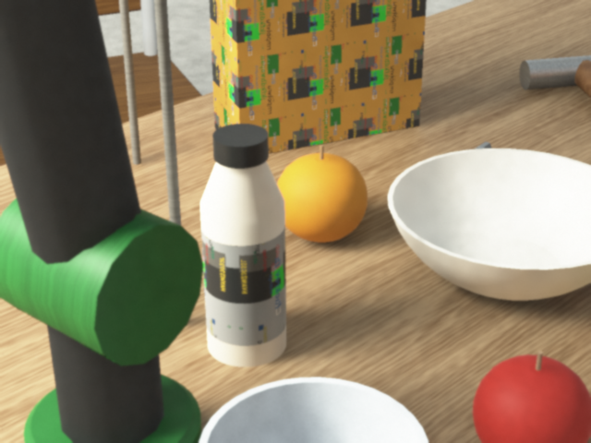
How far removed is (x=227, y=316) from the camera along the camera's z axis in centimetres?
62.3

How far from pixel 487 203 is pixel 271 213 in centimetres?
23.0

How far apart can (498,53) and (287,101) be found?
30.6 cm

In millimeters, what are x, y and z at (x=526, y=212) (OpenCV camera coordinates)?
(162, -6, 769)

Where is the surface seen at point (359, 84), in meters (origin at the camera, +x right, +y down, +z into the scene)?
(0.052, -0.111, 0.889)

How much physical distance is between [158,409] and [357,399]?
119mm

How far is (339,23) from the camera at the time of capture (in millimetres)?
856

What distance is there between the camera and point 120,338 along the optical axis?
47.6 centimetres

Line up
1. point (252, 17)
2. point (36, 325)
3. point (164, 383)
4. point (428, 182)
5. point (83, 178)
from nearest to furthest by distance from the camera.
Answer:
point (83, 178) → point (164, 383) → point (36, 325) → point (428, 182) → point (252, 17)

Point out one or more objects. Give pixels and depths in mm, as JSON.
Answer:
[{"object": "bowl", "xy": [499, 221], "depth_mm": 769}]

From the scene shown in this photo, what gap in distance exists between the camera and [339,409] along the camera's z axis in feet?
1.535

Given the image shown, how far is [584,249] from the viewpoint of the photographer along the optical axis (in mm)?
731

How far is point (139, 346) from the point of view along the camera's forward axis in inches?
19.22

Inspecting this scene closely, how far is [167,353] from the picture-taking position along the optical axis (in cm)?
65.0

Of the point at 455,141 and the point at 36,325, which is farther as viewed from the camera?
the point at 455,141

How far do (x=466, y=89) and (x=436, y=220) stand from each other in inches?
11.01

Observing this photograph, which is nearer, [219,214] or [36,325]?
[219,214]

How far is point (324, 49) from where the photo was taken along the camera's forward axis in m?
0.861
